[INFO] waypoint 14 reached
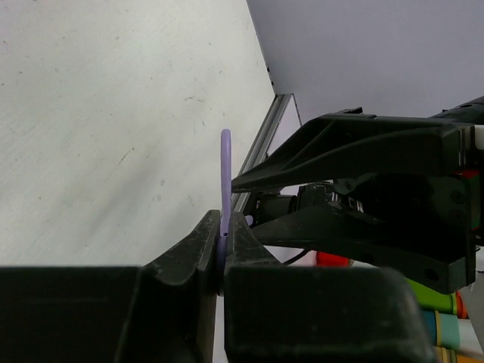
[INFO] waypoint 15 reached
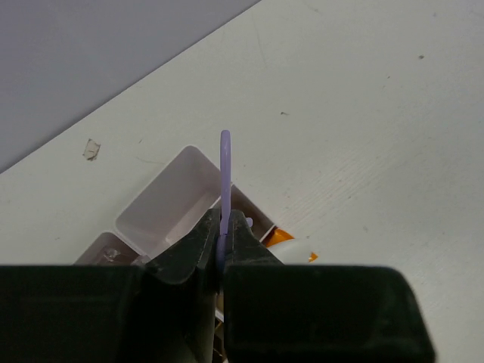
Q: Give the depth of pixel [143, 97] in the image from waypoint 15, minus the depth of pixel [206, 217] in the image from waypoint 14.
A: 28.7 centimetres.
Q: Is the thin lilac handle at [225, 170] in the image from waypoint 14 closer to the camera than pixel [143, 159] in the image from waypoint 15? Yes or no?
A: Yes.
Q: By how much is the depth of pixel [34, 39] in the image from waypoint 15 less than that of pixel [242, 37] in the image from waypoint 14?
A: 14.4 centimetres.
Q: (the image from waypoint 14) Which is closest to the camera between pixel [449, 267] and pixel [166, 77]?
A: Pixel [449, 267].
